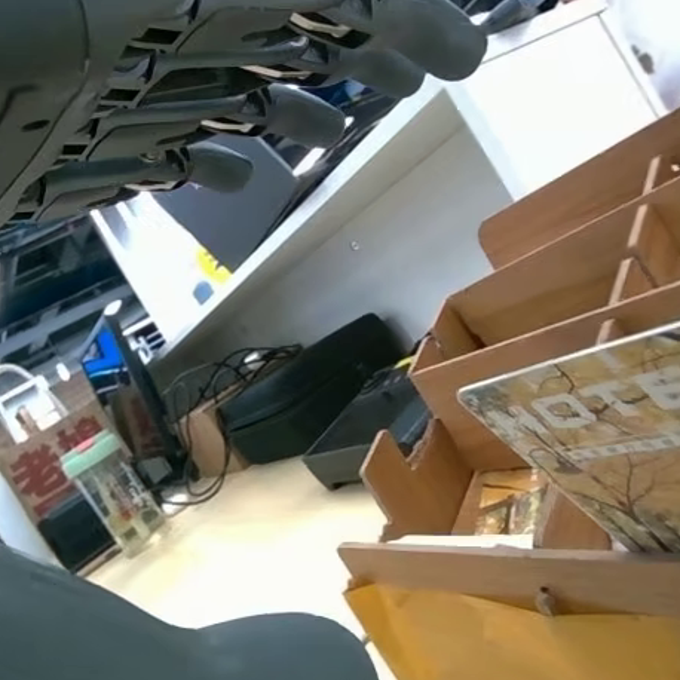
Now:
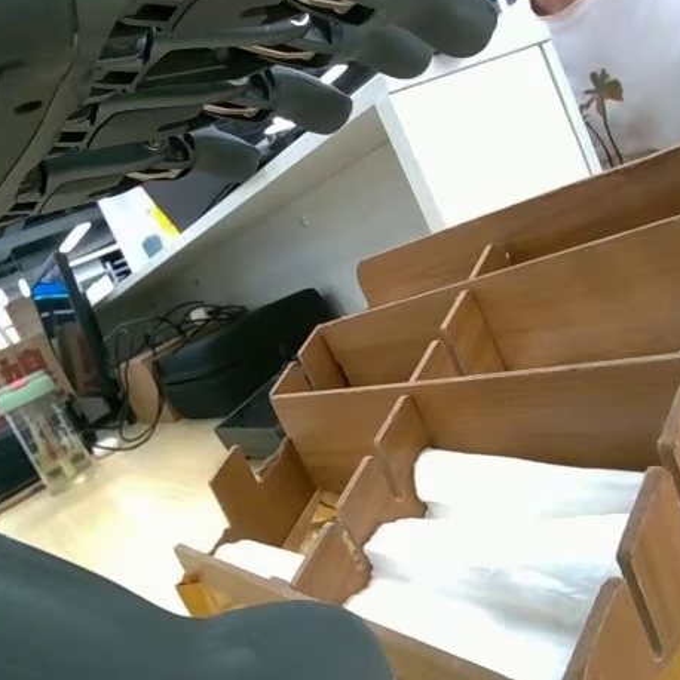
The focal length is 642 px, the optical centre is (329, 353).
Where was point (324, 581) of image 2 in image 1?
[571, 540]
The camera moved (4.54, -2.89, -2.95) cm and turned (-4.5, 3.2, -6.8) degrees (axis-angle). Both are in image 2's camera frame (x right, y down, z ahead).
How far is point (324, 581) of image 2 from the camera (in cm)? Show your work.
Match in image 1: (571, 540)
Lens distortion: small
Without the rotation = (571, 540) rotated by (4.5, -3.2, 6.8) degrees = (507, 508)
Shift in x = 507 - 324 = 183 px
Pixels from centre = 507 - 329 = 178 px
Depth = (focal length * move right - pixels from centre * move ahead) / shift = (642 * 4.54 - 178 * (-2.95)) / 183 = (2914.68 - (-525.1)) / 183 = 3439.78 / 183 = 18.8 cm
